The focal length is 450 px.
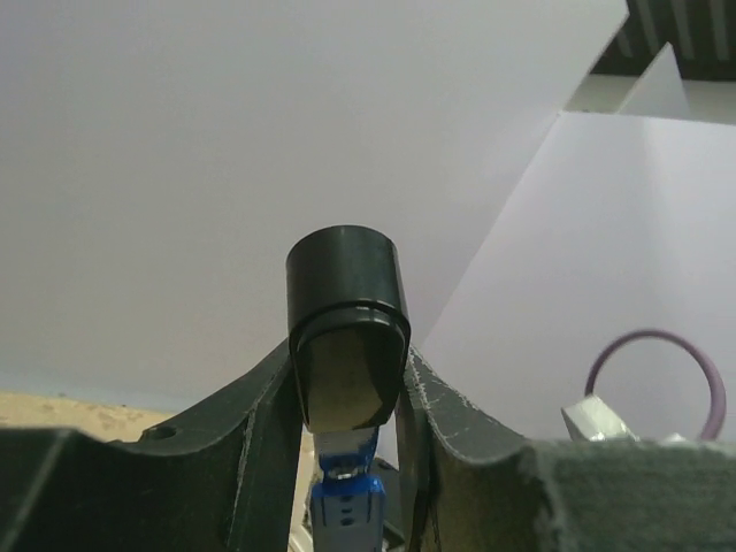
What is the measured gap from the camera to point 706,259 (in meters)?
0.764

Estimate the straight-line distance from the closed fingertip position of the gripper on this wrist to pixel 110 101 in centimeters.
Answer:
54.3

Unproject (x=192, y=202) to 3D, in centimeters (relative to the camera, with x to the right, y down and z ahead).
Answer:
(-25.9, -10.9, 63.3)

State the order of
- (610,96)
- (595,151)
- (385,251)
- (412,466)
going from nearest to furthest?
(412,466) → (385,251) → (595,151) → (610,96)

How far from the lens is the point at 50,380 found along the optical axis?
603 millimetres

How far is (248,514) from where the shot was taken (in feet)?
0.254

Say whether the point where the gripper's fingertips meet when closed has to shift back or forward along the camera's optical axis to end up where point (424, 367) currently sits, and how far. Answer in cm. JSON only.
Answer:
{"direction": "back", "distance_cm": 2.9}

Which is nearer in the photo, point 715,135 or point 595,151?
point 715,135

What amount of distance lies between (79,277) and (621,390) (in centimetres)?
87.1

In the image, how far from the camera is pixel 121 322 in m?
0.636

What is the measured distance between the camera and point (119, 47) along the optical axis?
51.3 centimetres

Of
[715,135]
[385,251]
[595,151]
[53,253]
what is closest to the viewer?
[385,251]

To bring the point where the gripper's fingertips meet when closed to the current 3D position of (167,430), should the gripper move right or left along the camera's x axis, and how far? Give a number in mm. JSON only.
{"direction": "left", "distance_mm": 28}

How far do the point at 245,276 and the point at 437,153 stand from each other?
438 millimetres

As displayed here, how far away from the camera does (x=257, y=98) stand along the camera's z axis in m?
0.629

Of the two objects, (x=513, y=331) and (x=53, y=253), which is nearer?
(x=53, y=253)

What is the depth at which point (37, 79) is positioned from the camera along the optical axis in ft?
1.581

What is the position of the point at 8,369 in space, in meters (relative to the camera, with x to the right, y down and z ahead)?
(-0.470, 0.115, 0.568)

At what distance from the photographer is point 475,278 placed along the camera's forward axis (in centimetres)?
106.1

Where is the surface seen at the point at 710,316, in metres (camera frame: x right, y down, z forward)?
(0.556, 0.062, 0.736)

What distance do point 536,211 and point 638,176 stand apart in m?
0.210

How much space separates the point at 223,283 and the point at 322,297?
0.643 metres

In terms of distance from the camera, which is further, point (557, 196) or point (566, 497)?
point (557, 196)

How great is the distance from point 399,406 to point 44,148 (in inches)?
22.53

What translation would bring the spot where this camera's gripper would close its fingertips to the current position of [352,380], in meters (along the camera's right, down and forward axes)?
(0.002, 0.002, -0.030)

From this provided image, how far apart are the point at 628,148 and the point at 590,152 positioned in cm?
7.6

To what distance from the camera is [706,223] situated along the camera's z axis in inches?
30.70
